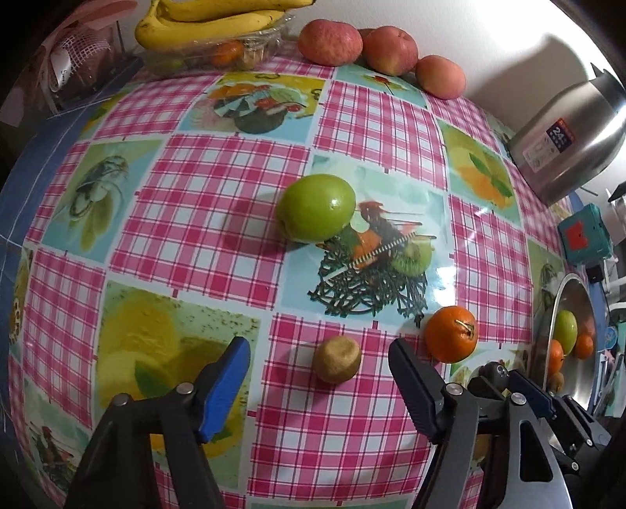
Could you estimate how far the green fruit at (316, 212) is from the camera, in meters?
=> 0.120 meters
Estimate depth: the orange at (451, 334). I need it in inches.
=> 4.7 inches
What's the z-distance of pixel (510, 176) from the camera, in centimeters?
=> 21.8 centimeters
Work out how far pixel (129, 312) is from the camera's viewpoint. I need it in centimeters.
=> 11.8 centimeters
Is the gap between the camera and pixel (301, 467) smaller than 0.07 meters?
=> no
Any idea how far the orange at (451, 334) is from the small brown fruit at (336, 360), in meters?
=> 0.068 meters
